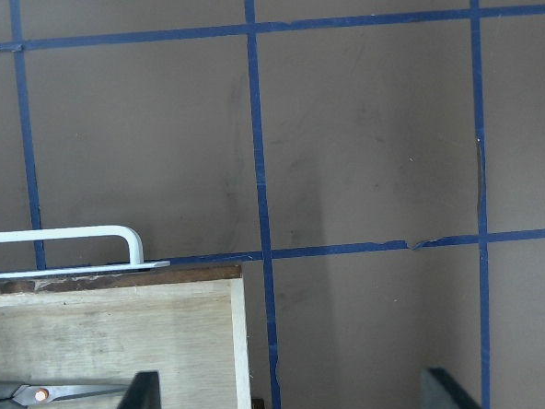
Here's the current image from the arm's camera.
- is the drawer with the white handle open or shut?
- open
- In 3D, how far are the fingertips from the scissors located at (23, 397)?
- approx. 29.1 centimeters
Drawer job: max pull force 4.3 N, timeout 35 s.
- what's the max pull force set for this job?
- The max pull force is 4.3 N.
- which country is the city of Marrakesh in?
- Marrakesh is in Morocco.
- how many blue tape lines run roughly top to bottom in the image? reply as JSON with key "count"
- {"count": 3}
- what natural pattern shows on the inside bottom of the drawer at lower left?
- pale wood grain
